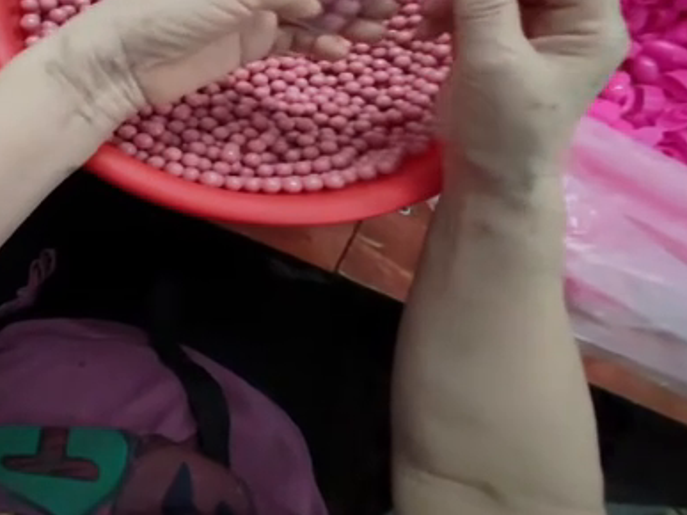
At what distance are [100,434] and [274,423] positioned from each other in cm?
20.3

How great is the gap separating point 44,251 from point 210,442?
0.231 meters

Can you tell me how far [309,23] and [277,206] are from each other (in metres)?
0.119

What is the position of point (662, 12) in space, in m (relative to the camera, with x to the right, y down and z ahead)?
(0.268, -0.278, 0.541)

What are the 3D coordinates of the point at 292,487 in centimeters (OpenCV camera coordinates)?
(-3.9, 18.0, 42.6)

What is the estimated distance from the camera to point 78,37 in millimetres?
179

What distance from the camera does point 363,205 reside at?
308 mm

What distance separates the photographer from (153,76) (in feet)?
0.681

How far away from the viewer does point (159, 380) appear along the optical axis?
383mm

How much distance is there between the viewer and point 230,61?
0.801ft

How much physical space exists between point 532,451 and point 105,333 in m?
0.261

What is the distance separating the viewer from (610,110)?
535mm

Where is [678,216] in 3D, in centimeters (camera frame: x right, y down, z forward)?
(22.3, -5.0, 50.8)

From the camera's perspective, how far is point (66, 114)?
19.7 centimetres

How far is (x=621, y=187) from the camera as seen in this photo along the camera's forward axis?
50.5 cm

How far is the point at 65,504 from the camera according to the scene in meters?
0.237
